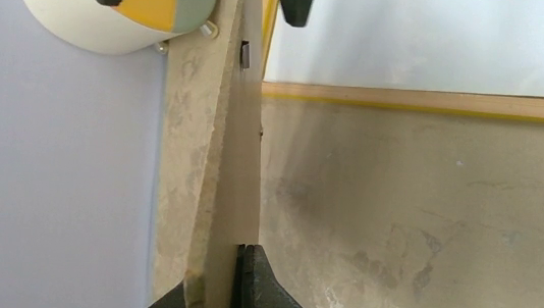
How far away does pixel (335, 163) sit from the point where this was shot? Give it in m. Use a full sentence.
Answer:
The camera is separated from pixel (335, 163) by 0.533 metres.
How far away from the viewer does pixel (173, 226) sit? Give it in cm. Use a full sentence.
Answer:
The depth of pixel (173, 226) is 69.1 centimetres.
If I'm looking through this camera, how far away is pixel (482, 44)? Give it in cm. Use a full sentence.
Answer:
In this image, the depth of pixel (482, 44) is roughly 44.8 centimetres.
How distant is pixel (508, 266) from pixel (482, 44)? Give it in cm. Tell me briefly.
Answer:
Straight-line distance, pixel (482, 44) to pixel (508, 266): 21.8 centimetres.
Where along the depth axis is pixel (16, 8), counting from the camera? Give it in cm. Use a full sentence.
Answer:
Pixel (16, 8) appears at a camera distance of 59.5 centimetres.
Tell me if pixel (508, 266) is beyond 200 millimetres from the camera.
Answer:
yes
